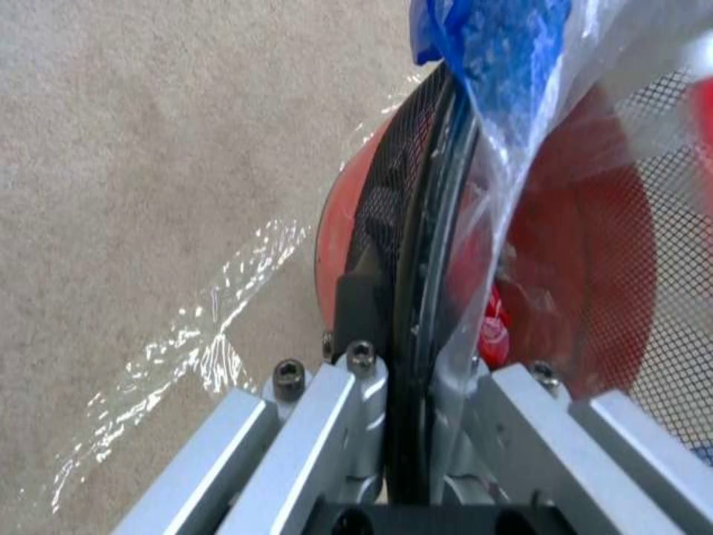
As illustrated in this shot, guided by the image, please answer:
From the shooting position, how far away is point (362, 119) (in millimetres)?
520

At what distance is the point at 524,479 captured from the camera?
74 mm

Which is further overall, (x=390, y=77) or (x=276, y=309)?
(x=390, y=77)

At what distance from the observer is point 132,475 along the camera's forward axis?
36.5cm

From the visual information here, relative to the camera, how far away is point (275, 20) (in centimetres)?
51.5

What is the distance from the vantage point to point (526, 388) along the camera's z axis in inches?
3.17

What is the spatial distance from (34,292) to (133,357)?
0.11m

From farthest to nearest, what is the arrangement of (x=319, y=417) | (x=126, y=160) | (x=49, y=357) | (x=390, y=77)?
(x=390, y=77) > (x=126, y=160) > (x=49, y=357) > (x=319, y=417)

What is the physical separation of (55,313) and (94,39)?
0.833 feet

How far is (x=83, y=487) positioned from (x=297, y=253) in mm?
281

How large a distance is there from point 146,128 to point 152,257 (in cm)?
12.3

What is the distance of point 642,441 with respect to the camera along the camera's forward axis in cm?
6.9

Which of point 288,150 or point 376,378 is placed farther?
point 288,150

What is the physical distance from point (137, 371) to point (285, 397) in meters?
0.37

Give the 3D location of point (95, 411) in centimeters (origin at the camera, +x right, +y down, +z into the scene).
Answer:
(-26.5, 11.0, 36.7)

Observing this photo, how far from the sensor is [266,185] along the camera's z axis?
1.522 feet

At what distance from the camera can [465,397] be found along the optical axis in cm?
9.4

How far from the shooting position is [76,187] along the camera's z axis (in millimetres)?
401

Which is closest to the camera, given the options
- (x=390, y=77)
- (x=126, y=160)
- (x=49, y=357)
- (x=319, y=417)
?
(x=319, y=417)

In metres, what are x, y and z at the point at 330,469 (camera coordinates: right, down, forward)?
(-0.005, 0.032, 0.076)

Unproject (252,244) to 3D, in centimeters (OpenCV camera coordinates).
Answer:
(-12.6, -2.1, 44.5)

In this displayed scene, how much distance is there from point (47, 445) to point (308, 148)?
372mm

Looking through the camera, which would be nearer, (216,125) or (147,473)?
(147,473)
